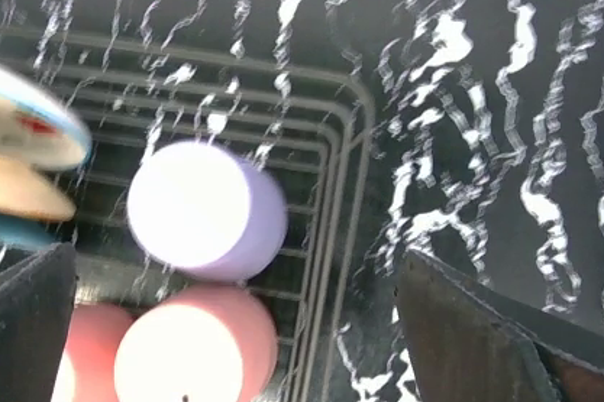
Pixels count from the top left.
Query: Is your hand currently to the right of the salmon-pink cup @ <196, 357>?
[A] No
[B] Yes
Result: [B]
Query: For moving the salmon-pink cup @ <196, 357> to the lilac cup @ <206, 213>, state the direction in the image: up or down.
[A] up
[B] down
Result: [A]
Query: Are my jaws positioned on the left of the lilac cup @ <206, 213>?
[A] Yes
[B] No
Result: [B]
